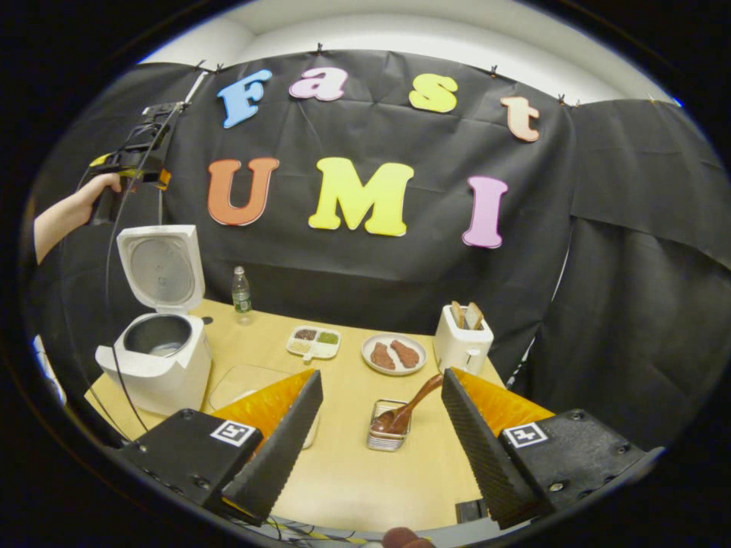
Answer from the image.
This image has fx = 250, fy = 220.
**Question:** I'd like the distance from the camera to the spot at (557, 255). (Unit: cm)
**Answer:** 86.4 cm

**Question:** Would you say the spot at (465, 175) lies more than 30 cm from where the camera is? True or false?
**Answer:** True

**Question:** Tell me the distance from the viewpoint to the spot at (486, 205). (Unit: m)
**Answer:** 0.837 m

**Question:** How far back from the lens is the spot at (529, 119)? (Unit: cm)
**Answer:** 72.6 cm

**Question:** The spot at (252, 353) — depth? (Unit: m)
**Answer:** 0.648 m

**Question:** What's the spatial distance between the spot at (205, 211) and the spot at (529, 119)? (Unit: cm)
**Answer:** 152.1 cm

